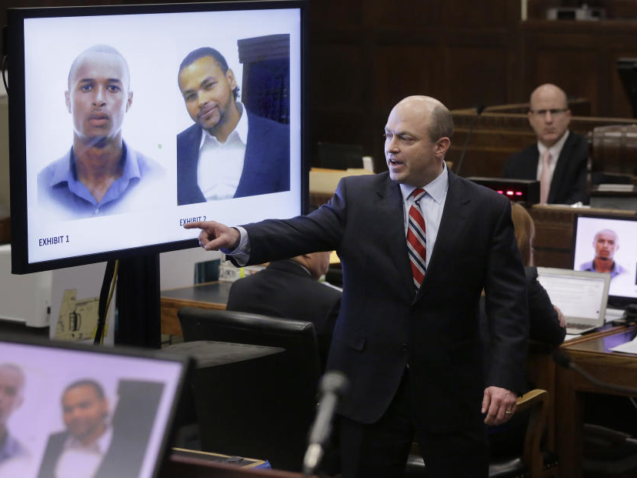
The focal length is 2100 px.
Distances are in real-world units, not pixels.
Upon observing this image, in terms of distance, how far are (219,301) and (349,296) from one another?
2998mm

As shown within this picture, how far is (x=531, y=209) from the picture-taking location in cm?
906

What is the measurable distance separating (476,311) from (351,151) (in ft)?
14.8

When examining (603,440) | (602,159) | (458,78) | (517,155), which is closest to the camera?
(603,440)

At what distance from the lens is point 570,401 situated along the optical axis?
278 inches

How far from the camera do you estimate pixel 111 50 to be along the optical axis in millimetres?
4483

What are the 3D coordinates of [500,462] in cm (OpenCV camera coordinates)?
(55, 68, 640)

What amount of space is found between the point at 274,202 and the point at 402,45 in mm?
14368

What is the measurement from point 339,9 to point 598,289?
12874 millimetres

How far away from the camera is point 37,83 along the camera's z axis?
13.8 ft

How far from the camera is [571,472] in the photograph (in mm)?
7077

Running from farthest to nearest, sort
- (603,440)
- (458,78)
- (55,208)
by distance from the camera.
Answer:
(458,78), (603,440), (55,208)

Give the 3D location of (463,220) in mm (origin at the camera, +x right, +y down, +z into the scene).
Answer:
(356, -45, 5165)

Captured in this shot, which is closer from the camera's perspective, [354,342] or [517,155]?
[354,342]

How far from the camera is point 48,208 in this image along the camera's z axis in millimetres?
4358

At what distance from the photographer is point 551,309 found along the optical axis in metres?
6.55

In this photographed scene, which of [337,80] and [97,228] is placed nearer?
[97,228]

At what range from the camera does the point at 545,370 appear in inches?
278

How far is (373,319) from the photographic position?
5.18 metres

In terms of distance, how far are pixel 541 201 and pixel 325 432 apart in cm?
948

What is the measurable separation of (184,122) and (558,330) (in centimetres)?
216

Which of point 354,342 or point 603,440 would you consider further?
point 603,440

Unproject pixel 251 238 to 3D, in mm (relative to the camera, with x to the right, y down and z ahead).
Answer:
(-157, -2, 4964)
